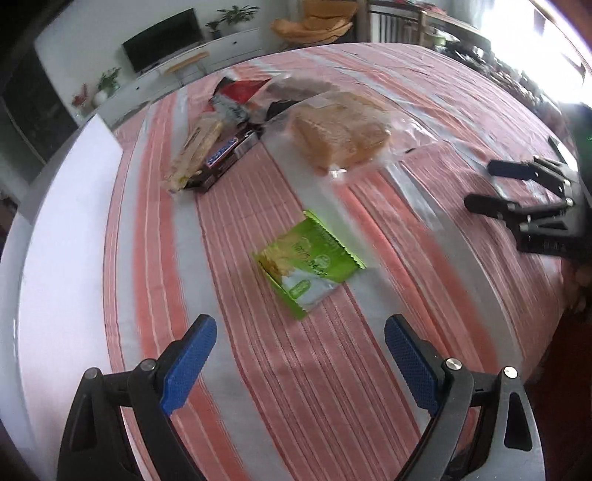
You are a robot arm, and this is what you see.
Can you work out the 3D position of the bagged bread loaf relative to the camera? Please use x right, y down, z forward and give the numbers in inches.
[1.2, -3.5, 6.0]

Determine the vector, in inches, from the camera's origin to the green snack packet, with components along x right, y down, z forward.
[0.3, 0.2, 5.9]

